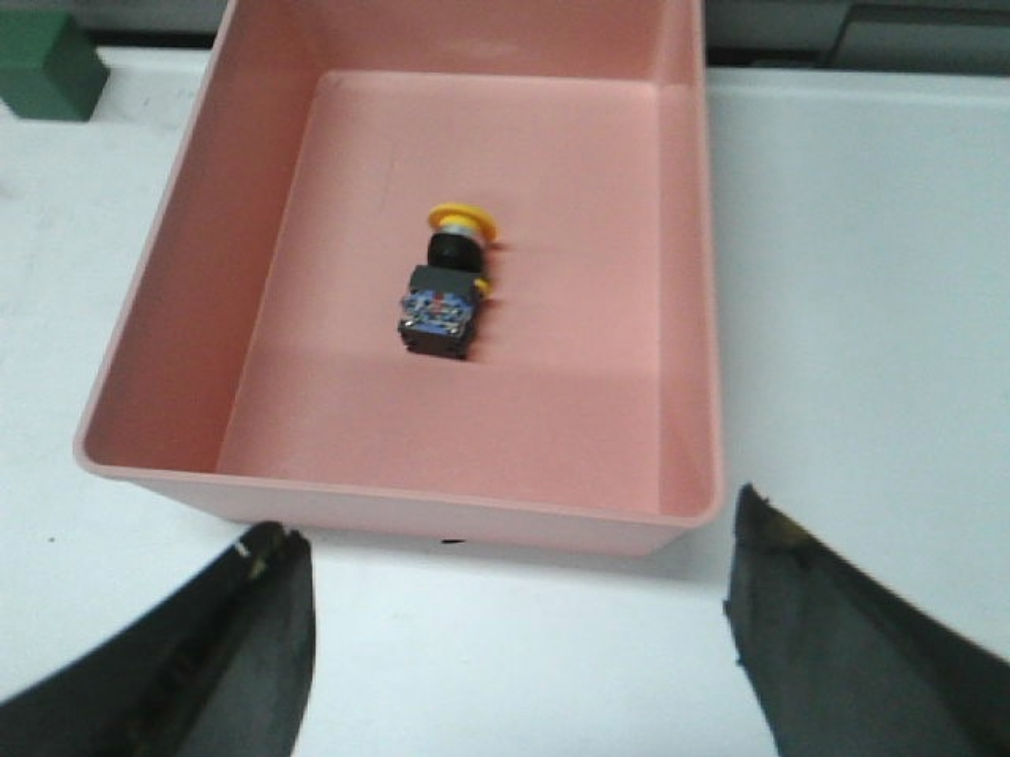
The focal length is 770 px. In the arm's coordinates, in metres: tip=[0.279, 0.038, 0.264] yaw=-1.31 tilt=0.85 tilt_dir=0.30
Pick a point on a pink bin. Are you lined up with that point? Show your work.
Pink bin: at (261, 393)
Spot straight below the gripper: (550, 705)
Error right in the picture ≈ -0.144 m
Error up in the picture ≈ 0.149 m
Picture right, in the arm's axes = (cos(yaw), sin(yaw)) = (cos(-1.31), sin(-1.31)) = (0.258, -0.966)
Picture up, in the arm's axes = (-sin(yaw), cos(yaw)) = (0.966, 0.258)
Move = error right * picture right + error up * picture up = -0.144 * (0.258, -0.966) + 0.149 * (0.966, 0.258) = (0.107, 0.178) m
New position = tip + move = (0.279, 0.038) + (0.107, 0.178) = (0.386, 0.216) m
Length of the move = sqrt(0.107^2 + 0.178^2) = 0.208 m
Lined up (within 0.02 m)? 0.208 >= 0.02, so no
